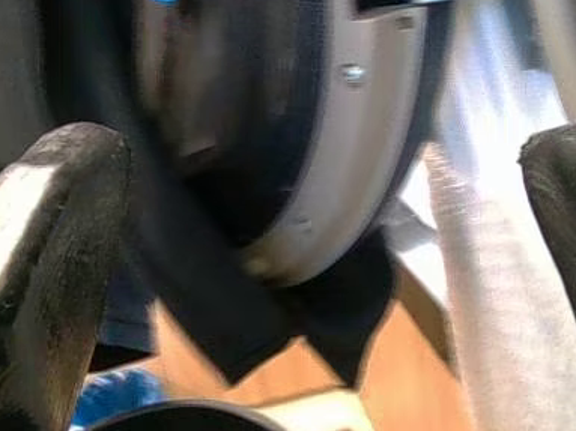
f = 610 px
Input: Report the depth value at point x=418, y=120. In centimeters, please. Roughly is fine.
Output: 22
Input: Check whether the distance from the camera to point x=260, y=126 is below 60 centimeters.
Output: yep
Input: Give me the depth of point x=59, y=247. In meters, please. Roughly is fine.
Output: 0.07
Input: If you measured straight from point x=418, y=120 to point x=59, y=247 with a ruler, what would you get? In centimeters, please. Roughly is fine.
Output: 18
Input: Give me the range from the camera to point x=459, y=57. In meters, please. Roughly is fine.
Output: 0.21
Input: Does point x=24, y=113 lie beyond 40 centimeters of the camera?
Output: nope
